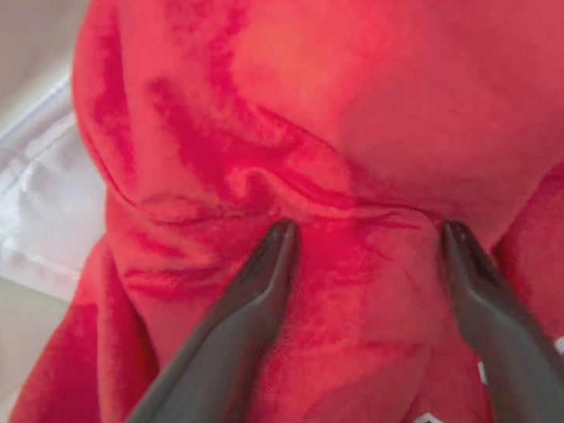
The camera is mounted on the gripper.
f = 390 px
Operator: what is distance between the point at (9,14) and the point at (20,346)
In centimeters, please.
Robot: approximately 23.3 centimetres
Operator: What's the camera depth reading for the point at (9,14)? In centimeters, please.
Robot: approximately 28.5 centimetres
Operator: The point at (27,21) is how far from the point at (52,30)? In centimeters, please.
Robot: approximately 2.0 centimetres
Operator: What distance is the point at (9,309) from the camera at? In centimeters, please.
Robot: approximately 31.2 centimetres
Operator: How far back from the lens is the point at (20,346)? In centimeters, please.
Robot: approximately 31.3 centimetres
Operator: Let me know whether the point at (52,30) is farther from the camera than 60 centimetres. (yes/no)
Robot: no
